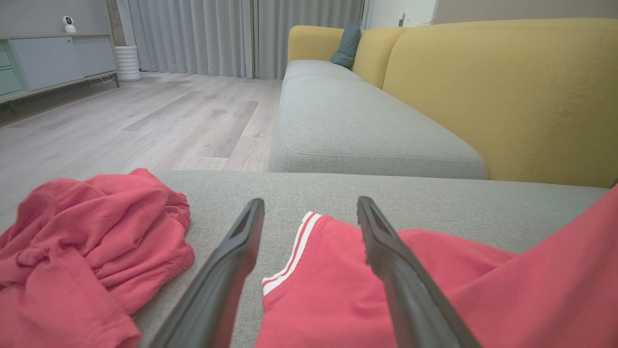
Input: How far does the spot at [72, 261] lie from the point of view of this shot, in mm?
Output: About 158 mm.
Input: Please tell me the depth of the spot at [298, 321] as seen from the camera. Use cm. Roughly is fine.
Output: Looks like 15 cm.
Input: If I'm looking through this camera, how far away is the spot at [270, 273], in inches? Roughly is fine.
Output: About 8 in.
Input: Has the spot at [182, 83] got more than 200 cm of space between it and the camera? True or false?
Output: true
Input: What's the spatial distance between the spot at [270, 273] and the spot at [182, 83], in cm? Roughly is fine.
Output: My estimate is 319 cm.
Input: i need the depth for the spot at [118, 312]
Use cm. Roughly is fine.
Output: 15 cm from the camera.
